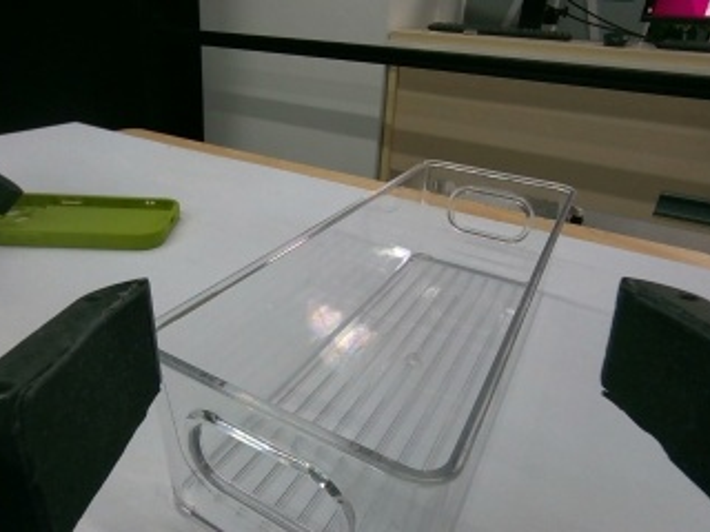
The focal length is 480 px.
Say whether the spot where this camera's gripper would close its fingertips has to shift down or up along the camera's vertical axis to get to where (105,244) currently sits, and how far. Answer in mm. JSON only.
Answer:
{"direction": "up", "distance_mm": 24}

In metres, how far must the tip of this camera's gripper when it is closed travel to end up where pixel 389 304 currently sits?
0.191

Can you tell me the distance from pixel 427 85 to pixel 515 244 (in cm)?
123.5

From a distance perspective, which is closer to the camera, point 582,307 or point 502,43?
point 582,307

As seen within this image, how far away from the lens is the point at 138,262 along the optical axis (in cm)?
33.0

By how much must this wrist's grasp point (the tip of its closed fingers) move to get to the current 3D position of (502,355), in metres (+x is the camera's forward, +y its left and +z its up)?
(0.029, -0.038, -0.018)

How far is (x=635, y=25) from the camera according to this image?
1.716 metres

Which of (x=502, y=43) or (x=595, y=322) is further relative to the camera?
(x=502, y=43)

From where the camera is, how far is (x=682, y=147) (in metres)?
1.232

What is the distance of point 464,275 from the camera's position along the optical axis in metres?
0.345

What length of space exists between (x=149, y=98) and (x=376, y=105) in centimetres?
75.7

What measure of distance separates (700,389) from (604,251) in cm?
36.5

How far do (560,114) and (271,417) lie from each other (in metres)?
1.418

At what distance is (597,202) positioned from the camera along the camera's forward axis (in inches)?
54.45

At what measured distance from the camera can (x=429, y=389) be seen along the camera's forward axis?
9.32 inches

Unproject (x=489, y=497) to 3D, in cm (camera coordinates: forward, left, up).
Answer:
(18.6, -5.1, -8.9)

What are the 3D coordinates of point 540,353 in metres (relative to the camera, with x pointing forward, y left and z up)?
(0.272, -0.103, -0.049)

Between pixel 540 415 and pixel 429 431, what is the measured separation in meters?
0.056

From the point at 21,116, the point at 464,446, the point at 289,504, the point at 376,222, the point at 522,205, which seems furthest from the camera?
the point at 21,116

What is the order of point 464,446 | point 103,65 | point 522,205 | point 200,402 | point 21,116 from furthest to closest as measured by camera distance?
1. point 103,65
2. point 21,116
3. point 522,205
4. point 200,402
5. point 464,446

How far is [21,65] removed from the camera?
123.4cm

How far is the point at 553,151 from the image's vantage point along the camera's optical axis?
4.522ft

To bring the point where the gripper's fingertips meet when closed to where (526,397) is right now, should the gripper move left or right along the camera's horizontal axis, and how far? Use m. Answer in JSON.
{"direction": "right", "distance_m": 0.079}

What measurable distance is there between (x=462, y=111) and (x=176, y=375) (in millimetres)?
1455

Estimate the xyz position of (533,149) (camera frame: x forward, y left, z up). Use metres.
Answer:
(1.402, -0.512, 0.335)

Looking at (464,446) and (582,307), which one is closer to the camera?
(464,446)

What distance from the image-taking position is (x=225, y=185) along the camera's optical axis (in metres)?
0.487
